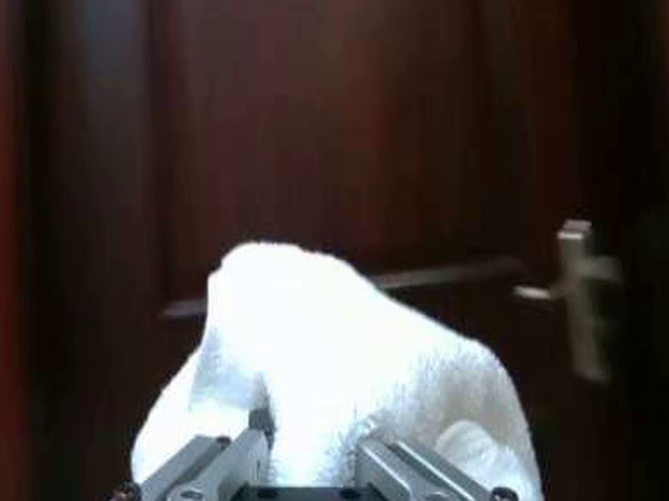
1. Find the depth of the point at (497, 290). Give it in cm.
74.3
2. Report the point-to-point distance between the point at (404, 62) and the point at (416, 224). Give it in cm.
15.9
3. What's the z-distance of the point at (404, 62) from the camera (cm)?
74.4
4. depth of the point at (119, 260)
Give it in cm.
67.8
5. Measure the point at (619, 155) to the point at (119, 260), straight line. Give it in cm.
62.4
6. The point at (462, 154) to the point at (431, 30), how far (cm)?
12.8
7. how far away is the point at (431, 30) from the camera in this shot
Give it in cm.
75.0
